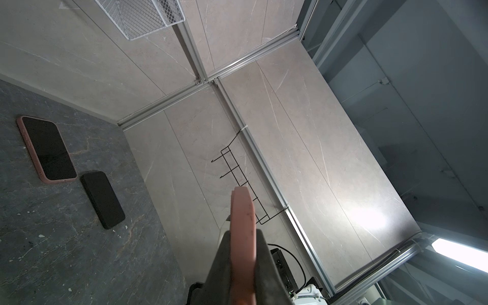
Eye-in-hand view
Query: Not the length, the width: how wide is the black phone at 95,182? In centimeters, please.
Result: Approximately 6.3 cm.
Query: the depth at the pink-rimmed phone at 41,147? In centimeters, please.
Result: 37.5 cm from the camera.
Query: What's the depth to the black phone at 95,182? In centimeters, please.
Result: Looks like 46.4 cm.
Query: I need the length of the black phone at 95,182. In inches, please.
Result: Probably 5.9 in.
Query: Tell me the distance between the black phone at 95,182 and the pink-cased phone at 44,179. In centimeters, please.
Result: Best guess: 11.4 cm.
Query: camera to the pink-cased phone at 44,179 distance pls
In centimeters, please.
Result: About 35.3 cm.
